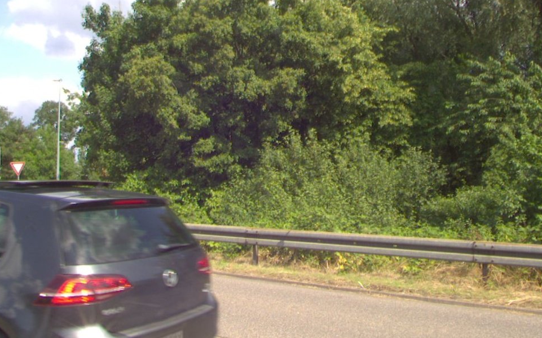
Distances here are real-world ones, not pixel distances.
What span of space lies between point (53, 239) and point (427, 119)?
2278 centimetres

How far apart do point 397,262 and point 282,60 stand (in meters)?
15.6

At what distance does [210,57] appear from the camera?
22.6 metres

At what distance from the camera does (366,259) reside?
993 centimetres

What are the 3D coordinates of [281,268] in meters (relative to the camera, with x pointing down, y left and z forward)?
(1.70, -0.16, 9.84)

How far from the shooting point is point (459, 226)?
1232 centimetres

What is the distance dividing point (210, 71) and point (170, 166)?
18.2ft

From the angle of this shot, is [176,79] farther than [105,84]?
No

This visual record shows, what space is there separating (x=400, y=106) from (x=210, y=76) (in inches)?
326

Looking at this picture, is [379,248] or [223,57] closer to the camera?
[379,248]

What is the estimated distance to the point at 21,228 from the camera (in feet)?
10.7

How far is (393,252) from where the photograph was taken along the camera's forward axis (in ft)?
29.3

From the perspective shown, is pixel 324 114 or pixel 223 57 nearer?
pixel 223 57

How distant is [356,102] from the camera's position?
77.3 ft

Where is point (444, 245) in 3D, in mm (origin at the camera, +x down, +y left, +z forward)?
(1098, -2573, 8556)

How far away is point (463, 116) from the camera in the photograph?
25.2 m

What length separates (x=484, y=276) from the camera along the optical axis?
328 inches

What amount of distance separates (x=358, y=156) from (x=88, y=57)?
59.4 feet

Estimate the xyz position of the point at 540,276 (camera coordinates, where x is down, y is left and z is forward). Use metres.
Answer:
(1.57, -4.05, 8.78)

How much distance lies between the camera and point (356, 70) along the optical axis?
23562 mm

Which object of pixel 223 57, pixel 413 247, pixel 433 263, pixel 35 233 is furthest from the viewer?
pixel 223 57

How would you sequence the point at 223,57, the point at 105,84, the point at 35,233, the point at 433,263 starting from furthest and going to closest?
the point at 105,84 → the point at 223,57 → the point at 433,263 → the point at 35,233

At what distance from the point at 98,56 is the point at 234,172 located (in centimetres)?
1311
